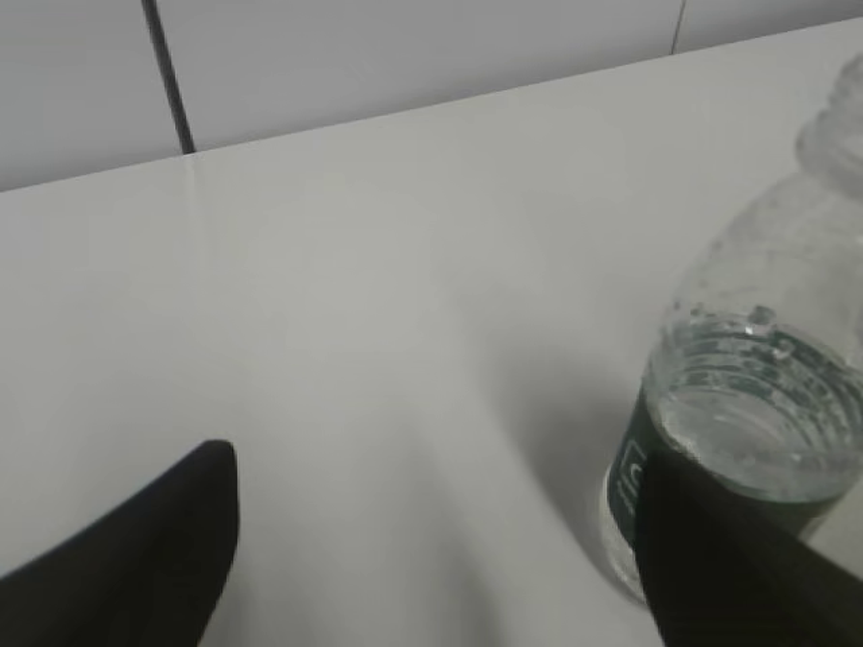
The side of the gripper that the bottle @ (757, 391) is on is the right.
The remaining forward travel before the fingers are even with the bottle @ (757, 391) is 36 mm.
